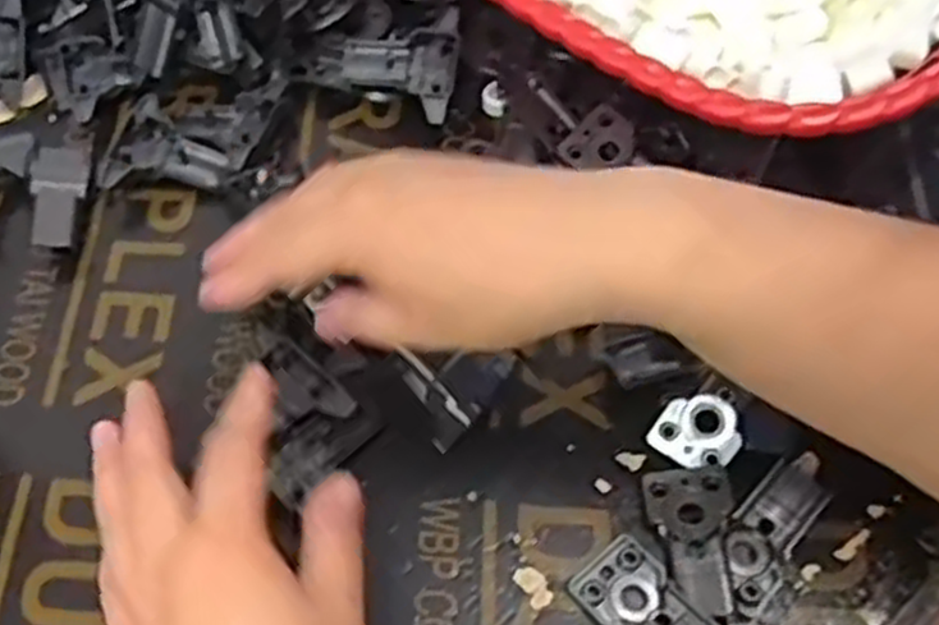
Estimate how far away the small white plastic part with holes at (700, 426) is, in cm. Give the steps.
Edge pixels: (645, 436), (742, 436)
Physical span ≈ 4.1 cm
Apparent span = 742 - 645 = 97 px
Focal length ≈ 950 px
Distance from the camera = focal length · physical span / apparent span = 950 · 4.1 / 97 = 40.2 cm
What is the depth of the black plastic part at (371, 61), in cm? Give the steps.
Edge pixels: (301, 66), (457, 66)
Physical span ≈ 8.0 cm
Apparent span = 457 - 301 = 156 px
Distance from the camera = focal length · physical span / apparent span = 950 · 8.0 / 156 = 48.7 cm
